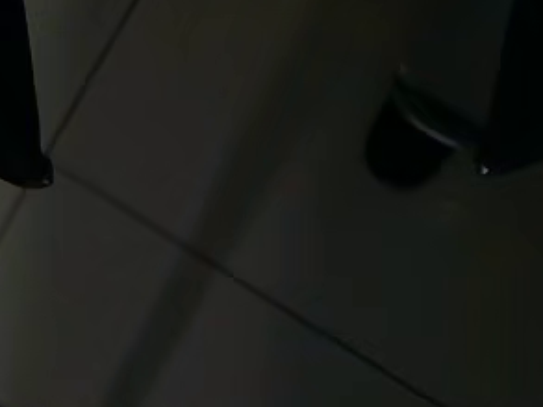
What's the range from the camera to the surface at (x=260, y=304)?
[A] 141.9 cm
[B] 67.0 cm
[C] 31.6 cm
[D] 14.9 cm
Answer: B
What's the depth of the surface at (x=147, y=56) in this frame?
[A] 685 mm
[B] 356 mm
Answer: A
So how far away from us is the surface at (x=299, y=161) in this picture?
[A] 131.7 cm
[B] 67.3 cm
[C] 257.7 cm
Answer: B
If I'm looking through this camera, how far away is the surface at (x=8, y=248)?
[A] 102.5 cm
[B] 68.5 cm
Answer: B
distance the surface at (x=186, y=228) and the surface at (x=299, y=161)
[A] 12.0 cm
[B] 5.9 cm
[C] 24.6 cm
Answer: A
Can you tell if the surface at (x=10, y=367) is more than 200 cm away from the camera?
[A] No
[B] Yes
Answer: A
